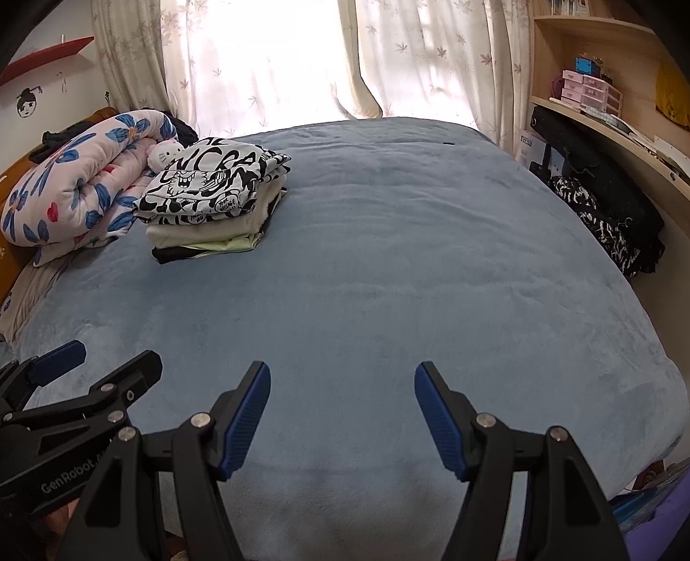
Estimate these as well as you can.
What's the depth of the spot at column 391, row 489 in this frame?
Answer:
20.2 centimetres from the camera.
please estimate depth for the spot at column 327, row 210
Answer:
57.2 centimetres or so.
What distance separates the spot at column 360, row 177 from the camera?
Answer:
Somewhere near 67.9 centimetres.
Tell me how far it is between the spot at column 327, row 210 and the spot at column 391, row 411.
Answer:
Estimated: 43.1 centimetres.
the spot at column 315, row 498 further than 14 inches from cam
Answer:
No
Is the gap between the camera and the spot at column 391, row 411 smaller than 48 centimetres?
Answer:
Yes
